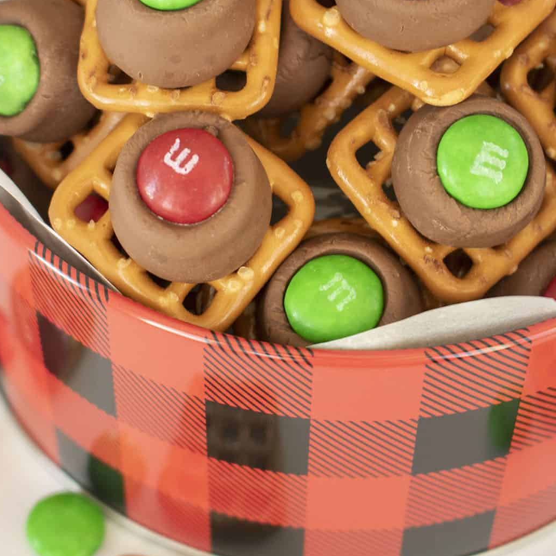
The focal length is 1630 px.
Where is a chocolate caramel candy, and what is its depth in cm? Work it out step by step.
Pixel: (189, 198)
Endpoints: (174, 113), (204, 280)
Size in pixels = √((204 − 174)² + (280 − 113)²) = 170 px
Actual size ≈ 2.2 cm
Depth = focal length × actual size / size in pixels = 1630 × 2.2 / 170 = 21.1 cm
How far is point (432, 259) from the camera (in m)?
0.22
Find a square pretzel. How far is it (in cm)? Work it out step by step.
Pixel: (178, 291)
Endpoints: (50, 211), (287, 256)
Size in pixels = √((287 − 50)² + (256 − 211)²) = 241 px
Actual size ≈ 3.3 cm
Depth = focal length × actual size / size in pixels = 1630 × 3.3 / 241 = 22.3 cm
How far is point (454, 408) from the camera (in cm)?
21.3
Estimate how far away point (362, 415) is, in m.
0.21
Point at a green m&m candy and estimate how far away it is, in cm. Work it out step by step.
Pixel: (333, 298)
Endpoints: (284, 309), (382, 286)
Size in pixels = √((382 − 284)² + (309 − 286)²) = 101 px
Actual size ≈ 1.4 cm
Depth = focal length × actual size / size in pixels = 1630 × 1.4 / 101 = 22.6 cm
